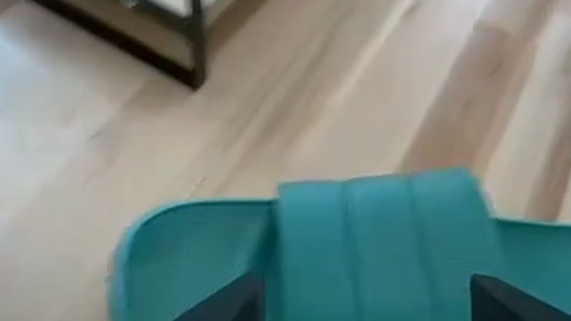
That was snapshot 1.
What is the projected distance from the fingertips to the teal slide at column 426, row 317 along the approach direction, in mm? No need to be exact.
about 47mm
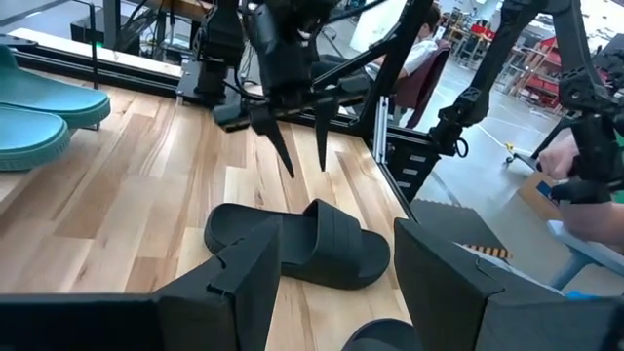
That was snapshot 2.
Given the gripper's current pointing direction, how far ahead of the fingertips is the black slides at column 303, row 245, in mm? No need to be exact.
about 255mm
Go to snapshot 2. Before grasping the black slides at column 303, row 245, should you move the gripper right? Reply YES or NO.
NO
